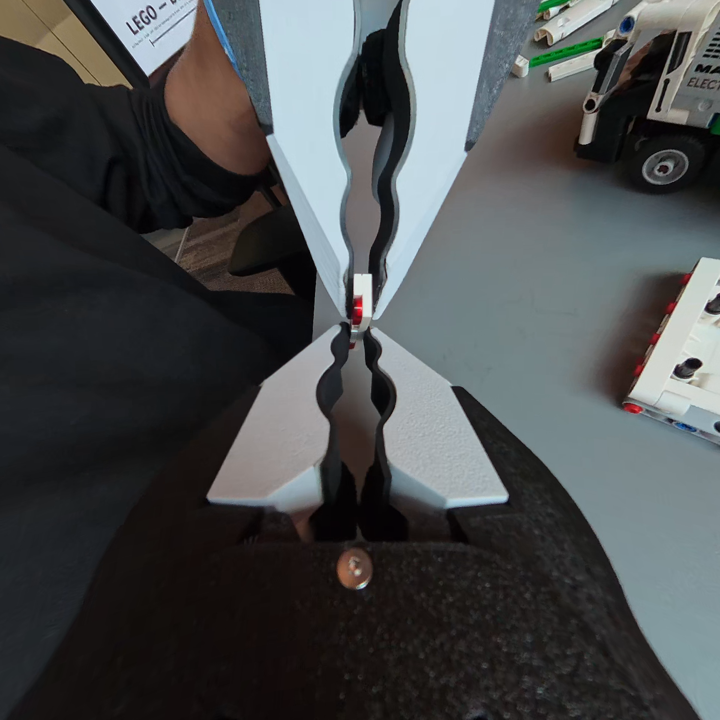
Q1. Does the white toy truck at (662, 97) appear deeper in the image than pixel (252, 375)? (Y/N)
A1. N

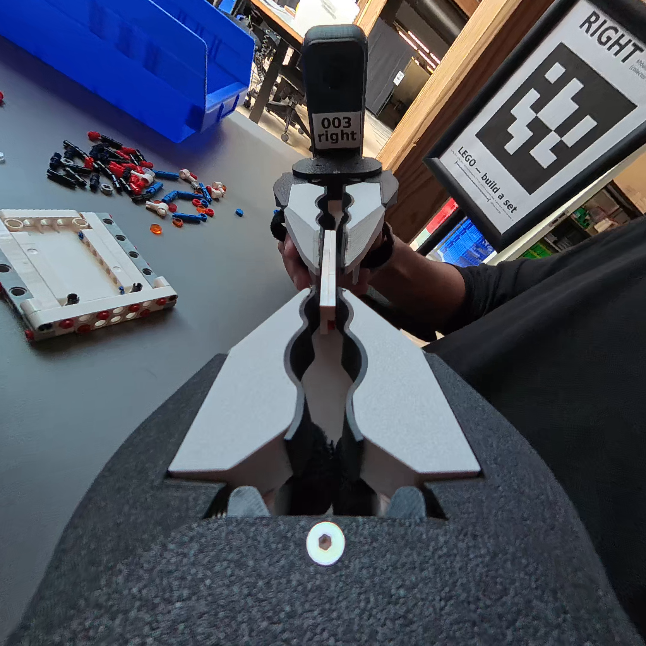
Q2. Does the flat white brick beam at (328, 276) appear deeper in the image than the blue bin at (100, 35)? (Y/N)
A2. N

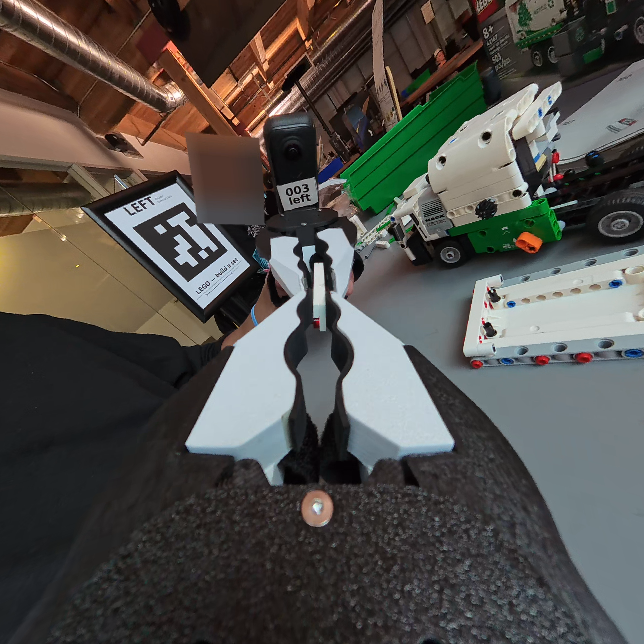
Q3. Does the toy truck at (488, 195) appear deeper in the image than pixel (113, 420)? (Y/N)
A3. N

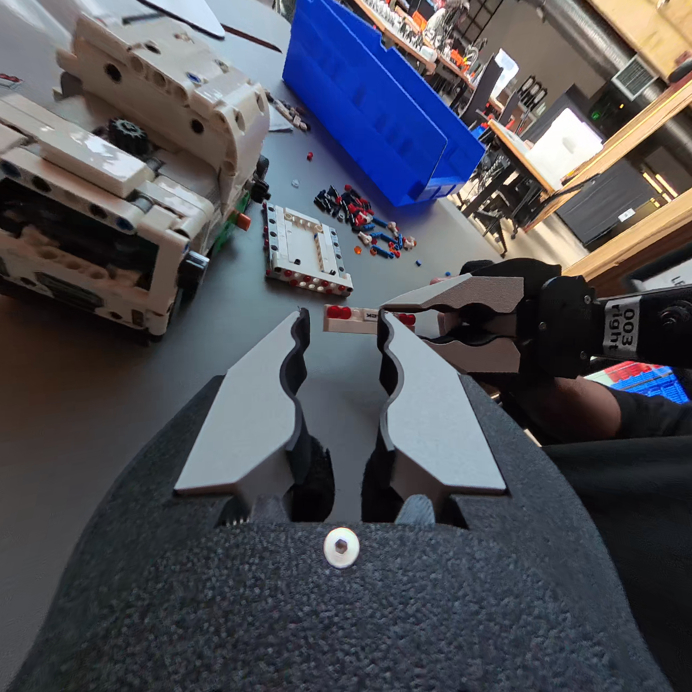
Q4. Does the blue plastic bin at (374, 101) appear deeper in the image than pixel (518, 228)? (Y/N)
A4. N

